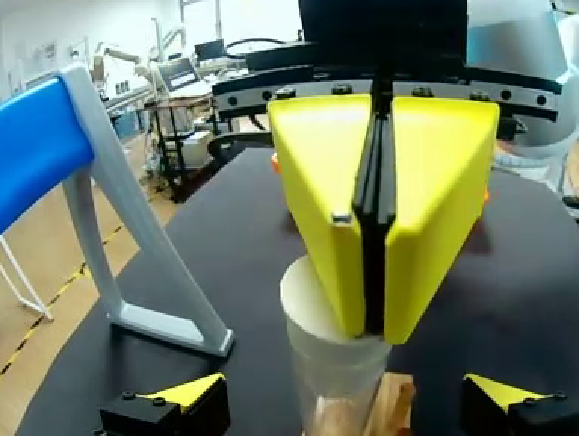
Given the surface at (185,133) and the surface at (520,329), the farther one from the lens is the surface at (185,133).
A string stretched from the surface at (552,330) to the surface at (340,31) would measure thirty-five centimetres.
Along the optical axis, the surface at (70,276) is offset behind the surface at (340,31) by one hundred fifty-seven centimetres.
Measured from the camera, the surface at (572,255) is thirty-four centimetres away.
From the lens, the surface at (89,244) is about twenty-six centimetres away.
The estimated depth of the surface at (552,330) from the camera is twenty-four centimetres.
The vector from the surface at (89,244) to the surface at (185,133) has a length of two hundred fifty-seven centimetres.
